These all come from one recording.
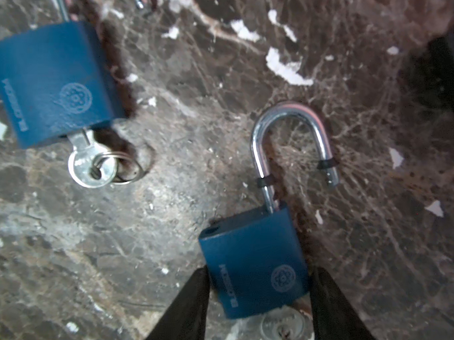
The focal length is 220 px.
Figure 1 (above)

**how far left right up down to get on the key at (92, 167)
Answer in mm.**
Left 64 millimetres; up 43 millimetres

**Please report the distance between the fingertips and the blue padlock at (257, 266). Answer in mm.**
14 millimetres

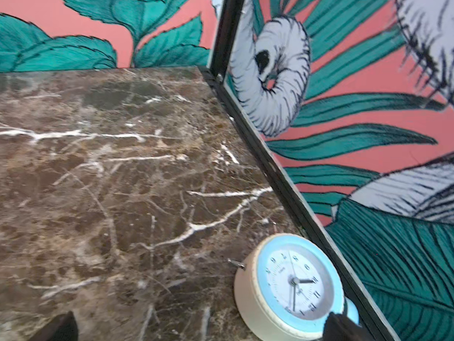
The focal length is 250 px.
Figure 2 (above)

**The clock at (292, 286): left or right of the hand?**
Right

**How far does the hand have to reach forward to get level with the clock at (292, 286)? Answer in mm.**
87 millimetres

